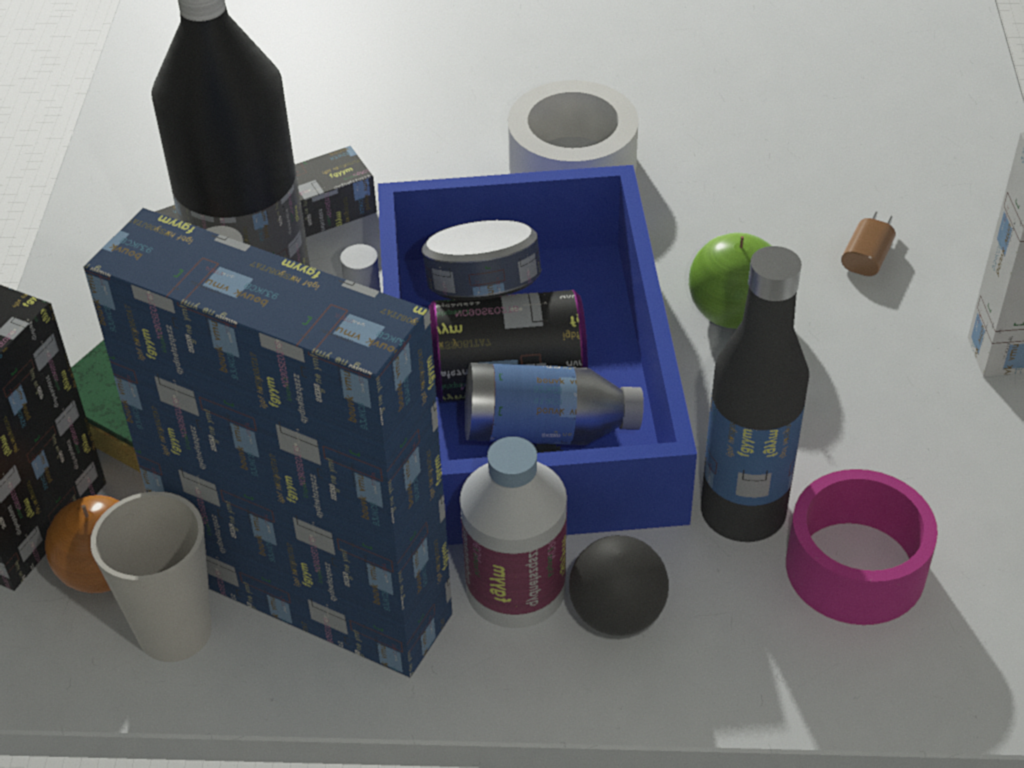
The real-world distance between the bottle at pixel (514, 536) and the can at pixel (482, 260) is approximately 0.242 m.
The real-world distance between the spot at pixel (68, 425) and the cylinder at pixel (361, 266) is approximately 0.269 m.
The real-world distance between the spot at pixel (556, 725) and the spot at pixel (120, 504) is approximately 0.305 m.
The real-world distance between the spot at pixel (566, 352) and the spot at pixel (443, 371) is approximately 0.088 m.
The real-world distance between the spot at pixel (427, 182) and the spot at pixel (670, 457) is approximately 0.329 m.
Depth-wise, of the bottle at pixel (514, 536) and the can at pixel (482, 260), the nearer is the bottle.
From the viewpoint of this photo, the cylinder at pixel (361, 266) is 1.265 m away.
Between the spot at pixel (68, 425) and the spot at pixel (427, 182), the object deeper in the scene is the spot at pixel (427, 182).
